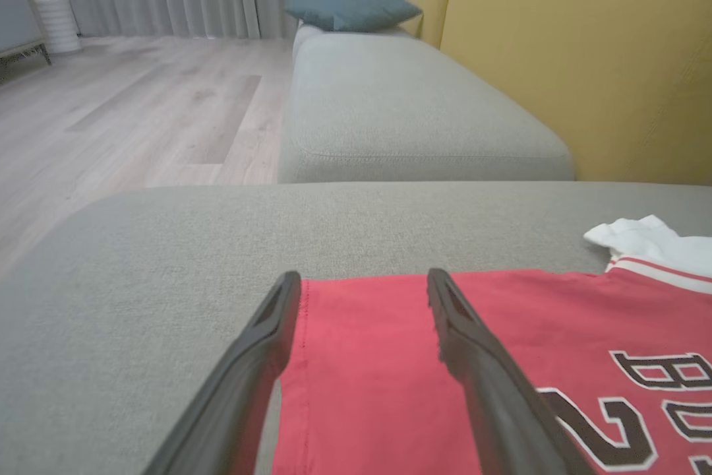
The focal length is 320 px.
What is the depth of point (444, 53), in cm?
119.1
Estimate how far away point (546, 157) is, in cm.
59.0
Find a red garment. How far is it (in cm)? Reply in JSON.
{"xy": [375, 411], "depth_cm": 17.5}
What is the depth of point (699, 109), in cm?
48.3
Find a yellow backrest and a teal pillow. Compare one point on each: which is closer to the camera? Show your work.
Yellow backrest: at (647, 76), depth ≈ 50.4 cm
Teal pillow: at (378, 18), depth ≈ 139.2 cm
Comparison: 50.4 < 139.2
Closer: yellow backrest
